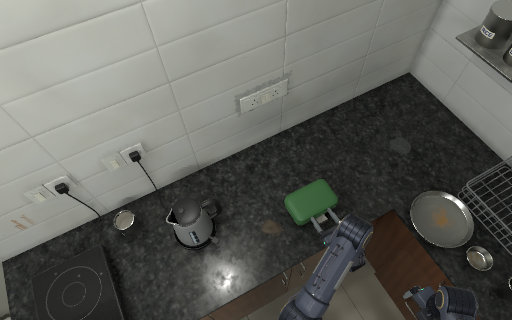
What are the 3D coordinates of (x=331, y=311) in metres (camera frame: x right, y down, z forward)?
(0.457, 0.917, 2.112)

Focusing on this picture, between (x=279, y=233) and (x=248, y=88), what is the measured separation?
2.054 ft

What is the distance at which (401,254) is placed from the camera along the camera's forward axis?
170.8 cm

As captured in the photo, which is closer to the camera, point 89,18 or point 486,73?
point 89,18

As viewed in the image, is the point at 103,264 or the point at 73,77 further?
the point at 103,264

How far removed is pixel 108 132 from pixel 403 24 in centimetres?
133.1

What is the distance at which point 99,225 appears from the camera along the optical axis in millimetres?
1550

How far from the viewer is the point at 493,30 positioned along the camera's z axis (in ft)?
4.167

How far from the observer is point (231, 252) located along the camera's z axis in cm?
146.9

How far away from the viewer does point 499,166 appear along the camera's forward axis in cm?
155.0

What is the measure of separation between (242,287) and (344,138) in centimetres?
86.5

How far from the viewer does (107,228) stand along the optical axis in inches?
60.69

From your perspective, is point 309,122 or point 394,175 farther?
point 309,122

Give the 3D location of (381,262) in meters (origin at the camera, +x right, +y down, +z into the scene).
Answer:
(0.722, 0.590, 2.008)

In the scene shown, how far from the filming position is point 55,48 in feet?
2.931

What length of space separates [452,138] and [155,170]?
142.8 centimetres

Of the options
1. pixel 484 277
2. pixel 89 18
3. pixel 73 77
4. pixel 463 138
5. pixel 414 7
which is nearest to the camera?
pixel 89 18

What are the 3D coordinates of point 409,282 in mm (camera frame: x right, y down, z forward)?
(774, 618, 1759)

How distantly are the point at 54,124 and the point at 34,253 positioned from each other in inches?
29.14

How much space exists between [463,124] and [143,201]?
161.6 centimetres

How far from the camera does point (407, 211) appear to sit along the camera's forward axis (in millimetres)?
1536

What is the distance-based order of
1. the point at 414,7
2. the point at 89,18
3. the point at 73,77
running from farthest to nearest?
the point at 414,7 > the point at 73,77 > the point at 89,18

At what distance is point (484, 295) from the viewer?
4.431ft
